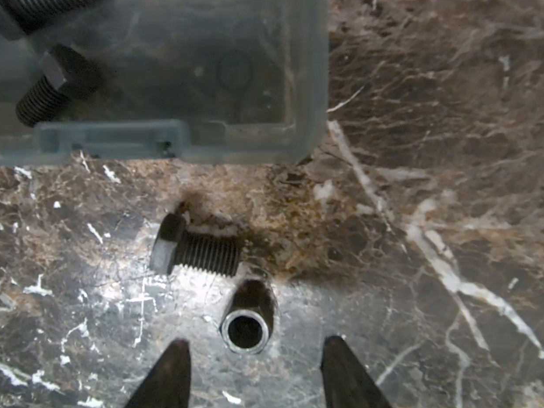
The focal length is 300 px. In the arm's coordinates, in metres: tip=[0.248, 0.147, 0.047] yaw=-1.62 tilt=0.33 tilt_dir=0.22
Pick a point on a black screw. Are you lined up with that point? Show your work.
Black screw: at (197, 250)
Going straight down, the gripper lands at: (264, 302)
Error right in the image ≈ -0.027 m
Error up in the image ≈ 0.022 m
Image right, in the arm's axes = (cos(yaw), sin(yaw)) = (cos(-1.62), sin(-1.62)) = (-0.049, -0.999)
Image up, in the arm's axes = (-sin(yaw), cos(yaw)) = (0.999, -0.049)
Move = error right × image right + error up × image up = -0.027 × (-0.049, -0.999) + 0.022 × (0.999, -0.049) = (0.023, 0.026) m
Target = tip + move = (0.248, 0.147) + (0.023, 0.026) = (0.271, 0.173) m
Length of the move = √(0.023² + 0.026²) = 0.035 m
Lined up (within 0.02 m)? 0.035 ≥ 0.02, so no
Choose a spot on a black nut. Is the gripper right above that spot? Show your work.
Black nut: at (247, 323)
Going straight down, the gripper lands at: (264, 302)
Error right in the image ≈ -0.007 m
Error up in the image ≈ -0.010 m
Image right, in the arm's axes = (cos(yaw), sin(yaw)) = (cos(-1.62), sin(-1.62)) = (-0.049, -0.999)
Image up, in the arm's axes = (-sin(yaw), cos(yaw)) = (0.999, -0.049)
Move = error right × image right + error up × image up = -0.007 × (-0.049, -0.999) + (-0.010) × (0.999, -0.049) = (-0.010, 0.007) m
Target = tip + move = (0.248, 0.147) + (-0.010, 0.007) = (0.238, 0.154) m
Length of the move = √((-0.010)² + 0.007²) = 0.012 m
Lined up (within 0.02 m)? 0.012 < 0.02, so yes
